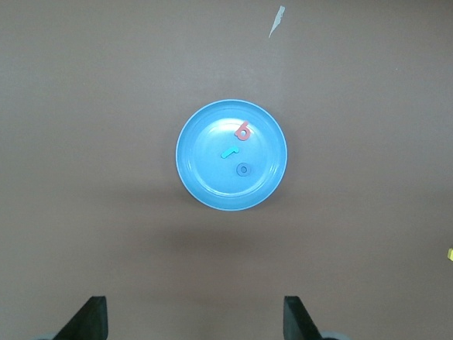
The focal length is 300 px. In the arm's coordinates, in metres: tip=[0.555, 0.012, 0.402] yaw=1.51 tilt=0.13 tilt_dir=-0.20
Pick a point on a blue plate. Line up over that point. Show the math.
Blue plate: at (231, 156)
Where the gripper would land: (213, 175)
Offset right in the picture ≈ 0.033 m
Offset up in the picture ≈ 0.033 m
Picture right, in the arm's axes = (cos(yaw), sin(yaw)) = (cos(1.51), sin(1.51)) = (0.061, 0.998)
Picture up, in the arm's axes = (-sin(yaw), cos(yaw)) = (-0.998, 0.061)
Move = offset right * picture right + offset up * picture up = 0.033 * (0.061, 0.998) + 0.033 * (-0.998, 0.061) = (-0.031, 0.035) m
Target = tip + move = (0.555, 0.012) + (-0.031, 0.035) = (0.524, 0.047) m
Length of the move = sqrt((-0.031)^2 + 0.035^2) = 0.047 m
Lined up to begin with (within 0.02 m)? 0.047 >= 0.02, so no
